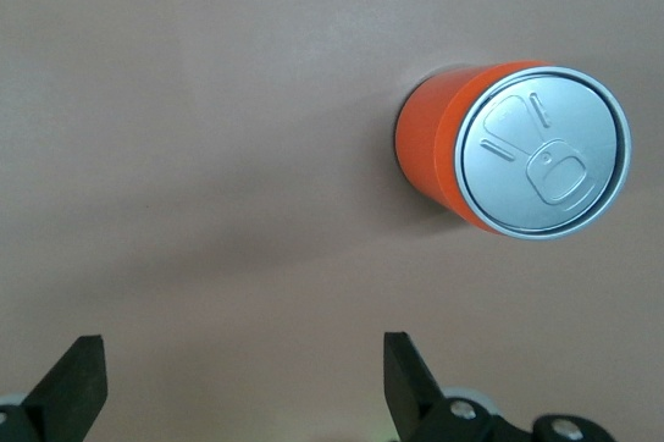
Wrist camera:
lateral move to align with the orange can at (519, 144) (inches):
right by 9.6
approach-axis distance from the jaw tips to the orange can at (519, 144) (inches):
11.3
